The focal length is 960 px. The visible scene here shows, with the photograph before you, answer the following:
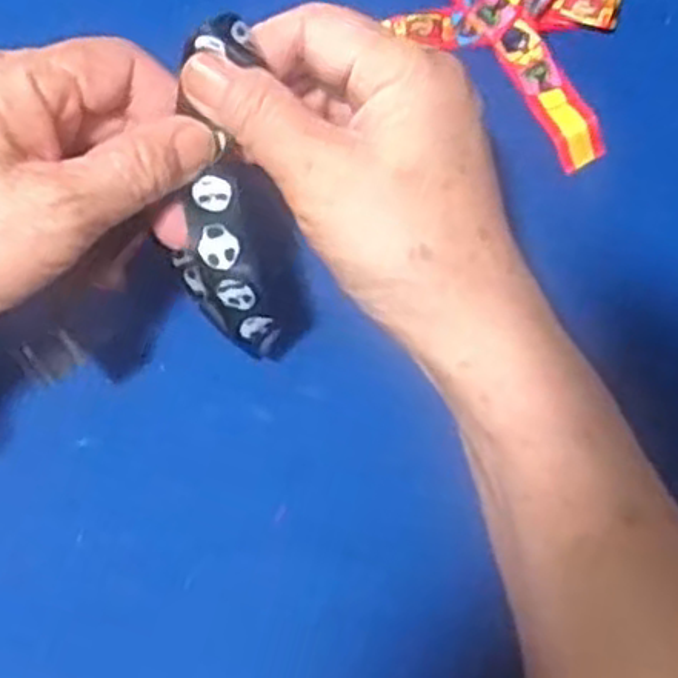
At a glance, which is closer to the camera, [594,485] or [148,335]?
[594,485]

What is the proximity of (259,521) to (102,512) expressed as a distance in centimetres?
6.1

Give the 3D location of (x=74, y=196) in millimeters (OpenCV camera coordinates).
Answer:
(-80, -43, 287)

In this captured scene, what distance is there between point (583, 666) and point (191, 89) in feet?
0.72

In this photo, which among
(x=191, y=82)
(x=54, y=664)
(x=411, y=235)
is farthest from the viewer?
(x=54, y=664)

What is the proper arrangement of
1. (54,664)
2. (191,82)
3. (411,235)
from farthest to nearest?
(54,664) > (191,82) > (411,235)

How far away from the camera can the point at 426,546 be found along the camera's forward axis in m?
0.37

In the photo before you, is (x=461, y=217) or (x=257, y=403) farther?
(x=257, y=403)

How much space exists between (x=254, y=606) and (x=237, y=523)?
1.24 inches

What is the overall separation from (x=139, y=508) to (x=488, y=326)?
164 mm

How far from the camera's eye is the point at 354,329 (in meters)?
0.39

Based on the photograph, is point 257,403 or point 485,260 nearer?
point 485,260

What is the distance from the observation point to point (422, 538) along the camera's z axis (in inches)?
14.61

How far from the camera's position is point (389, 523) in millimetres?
373

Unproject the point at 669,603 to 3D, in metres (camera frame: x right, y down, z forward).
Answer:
(0.097, 0.077, 0.290)

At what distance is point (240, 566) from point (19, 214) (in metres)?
0.16

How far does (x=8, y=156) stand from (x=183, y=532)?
0.16 meters

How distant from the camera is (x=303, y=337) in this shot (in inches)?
15.47

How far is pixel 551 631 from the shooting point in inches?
12.27

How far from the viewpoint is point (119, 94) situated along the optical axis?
0.31 m

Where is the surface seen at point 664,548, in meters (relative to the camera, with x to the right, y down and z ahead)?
(0.096, 0.062, 0.293)

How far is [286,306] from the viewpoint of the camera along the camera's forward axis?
1.299 feet

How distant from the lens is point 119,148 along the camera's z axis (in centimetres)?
30.1
